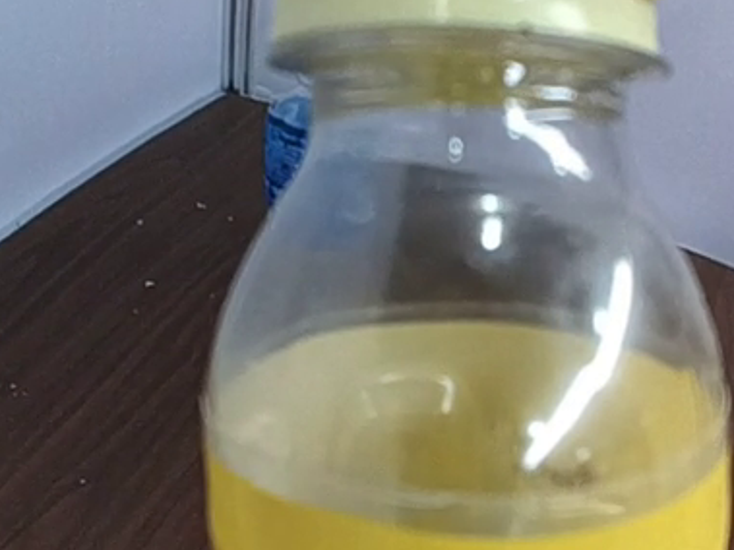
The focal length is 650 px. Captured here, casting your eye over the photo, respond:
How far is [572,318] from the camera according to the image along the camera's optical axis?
0.056m

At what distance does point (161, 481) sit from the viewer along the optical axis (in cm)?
36.7

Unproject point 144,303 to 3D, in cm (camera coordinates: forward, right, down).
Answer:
(48.4, -17.2, 1.9)

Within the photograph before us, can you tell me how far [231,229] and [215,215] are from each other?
0.090ft

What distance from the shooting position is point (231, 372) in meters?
0.063

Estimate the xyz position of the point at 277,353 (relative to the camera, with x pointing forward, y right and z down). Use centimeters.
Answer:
(6.0, -0.8, 0.7)

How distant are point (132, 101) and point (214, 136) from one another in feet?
0.329

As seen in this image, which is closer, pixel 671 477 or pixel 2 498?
pixel 671 477

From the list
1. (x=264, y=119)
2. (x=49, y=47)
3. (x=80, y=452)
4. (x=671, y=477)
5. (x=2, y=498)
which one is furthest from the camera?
(x=264, y=119)

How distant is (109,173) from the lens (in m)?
0.621

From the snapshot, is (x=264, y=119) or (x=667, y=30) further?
(x=264, y=119)

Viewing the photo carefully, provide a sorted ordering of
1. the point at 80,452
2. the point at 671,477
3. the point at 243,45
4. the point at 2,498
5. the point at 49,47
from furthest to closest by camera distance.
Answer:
1. the point at 243,45
2. the point at 49,47
3. the point at 80,452
4. the point at 2,498
5. the point at 671,477

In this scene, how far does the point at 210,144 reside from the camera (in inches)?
26.73

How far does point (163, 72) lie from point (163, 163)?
0.440ft

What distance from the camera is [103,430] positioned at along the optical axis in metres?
0.390

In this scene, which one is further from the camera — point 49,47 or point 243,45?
point 243,45

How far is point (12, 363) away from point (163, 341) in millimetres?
116

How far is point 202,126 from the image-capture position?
2.318ft

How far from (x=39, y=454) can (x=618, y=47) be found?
412 mm

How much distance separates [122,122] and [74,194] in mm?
118

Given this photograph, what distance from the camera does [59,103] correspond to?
573mm

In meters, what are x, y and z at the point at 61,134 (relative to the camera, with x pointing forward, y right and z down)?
(0.589, -0.303, -0.140)

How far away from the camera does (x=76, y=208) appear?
574 millimetres
